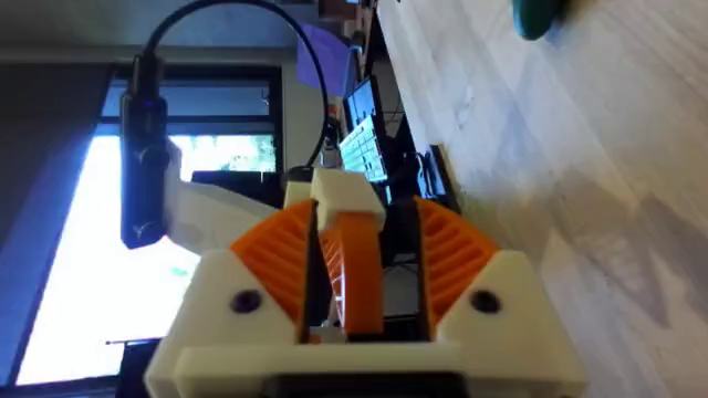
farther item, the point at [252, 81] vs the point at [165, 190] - The point at [252, 81]
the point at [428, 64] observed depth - 52.6 centimetres
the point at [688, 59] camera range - 18.4 centimetres
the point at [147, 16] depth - 278.6 centimetres
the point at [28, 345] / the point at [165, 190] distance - 236.0 centimetres
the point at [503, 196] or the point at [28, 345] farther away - The point at [28, 345]
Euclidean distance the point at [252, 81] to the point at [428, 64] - 296.0 centimetres
